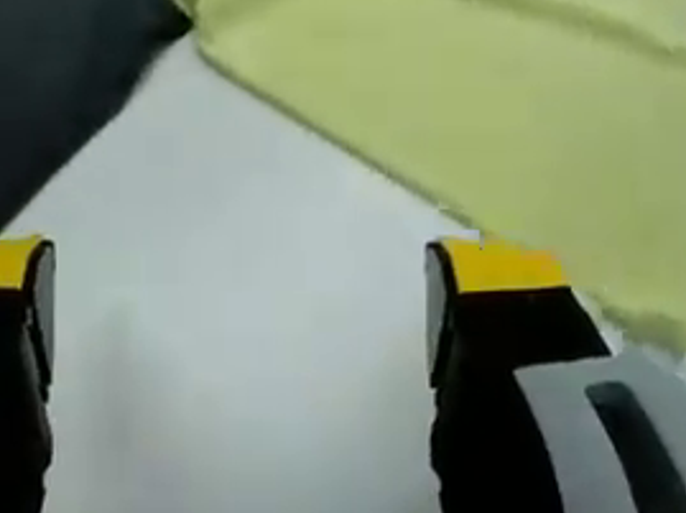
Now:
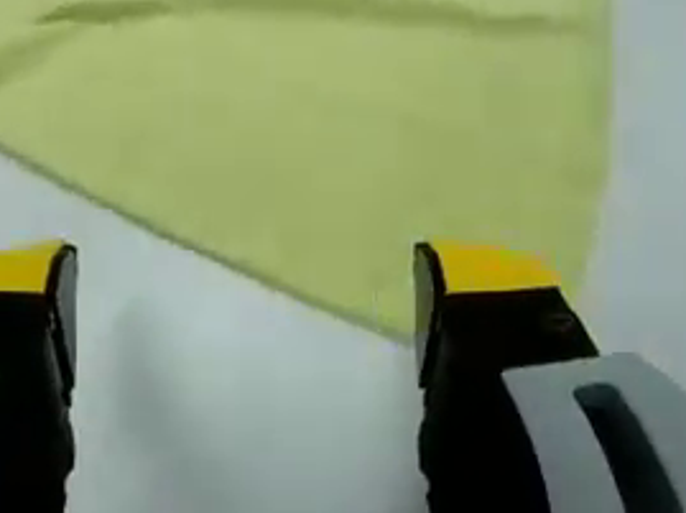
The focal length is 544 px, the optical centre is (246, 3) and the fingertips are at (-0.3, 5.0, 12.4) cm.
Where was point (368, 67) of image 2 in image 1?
[563, 69]
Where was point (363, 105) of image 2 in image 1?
[558, 100]
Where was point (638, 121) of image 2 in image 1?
out of view
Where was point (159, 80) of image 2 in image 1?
[388, 45]
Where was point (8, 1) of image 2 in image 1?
out of view
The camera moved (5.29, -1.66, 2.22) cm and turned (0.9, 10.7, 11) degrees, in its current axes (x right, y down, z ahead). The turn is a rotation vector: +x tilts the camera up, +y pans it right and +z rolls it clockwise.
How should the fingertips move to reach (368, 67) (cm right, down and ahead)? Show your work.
Same point in image 1: (563, 69)
Lens distortion: too large to triangulate
Depth ≈ 20.1 cm
Right of the camera = (x - centre x) · depth / focal length = (368 - 246) · 20.1 / 544 = 4.5 cm
Down from the camera = (y - centre y) · depth / focal length = (67 - 3) · 20.1 / 544 = 2.4 cm
Offset = (right, down, depth) - fingertips = (4.5, 2.4, 20.1) - (-0.3, 5.0, 12.4) = (4.8, -2.6, 7.7) cm
Between the fingers? no
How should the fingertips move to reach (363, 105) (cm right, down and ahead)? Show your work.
Same point in image 1: (558, 100)
Lens distortion: too large to triangulate
Depth ≈ 18.7 cm
Right of the camera ≈ 4.2 cm
Down from the camera ≈ 3.6 cm
Offset = (right, down, depth) - fingertips = (4.2, 3.6, 18.7) - (-0.3, 5.0, 12.4) = (4.5, -1.4, 6.3) cm
Between the fingers? no
